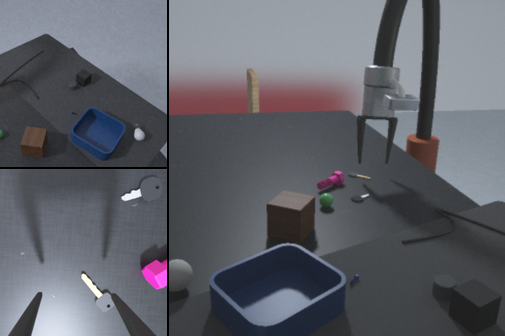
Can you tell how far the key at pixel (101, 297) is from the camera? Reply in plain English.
Roughly 6.9 inches from the viewpoint.

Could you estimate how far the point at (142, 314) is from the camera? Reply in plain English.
Roughly 7.6 inches from the viewpoint.

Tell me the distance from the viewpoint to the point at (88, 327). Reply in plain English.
Looks like 7.2 inches.

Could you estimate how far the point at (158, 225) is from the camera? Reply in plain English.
Its depth is about 7.2 inches.

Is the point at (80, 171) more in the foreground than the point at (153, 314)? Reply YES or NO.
YES

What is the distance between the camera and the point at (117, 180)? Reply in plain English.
6.6 inches or so.

